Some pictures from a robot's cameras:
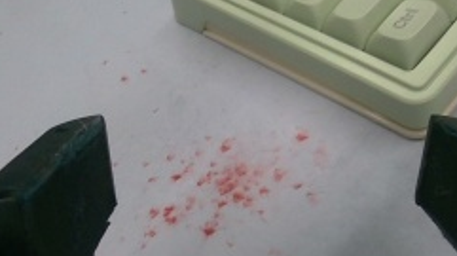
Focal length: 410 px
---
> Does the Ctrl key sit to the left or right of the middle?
right
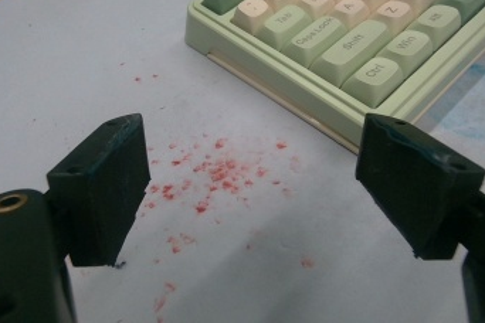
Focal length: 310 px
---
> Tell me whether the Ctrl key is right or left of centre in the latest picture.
right
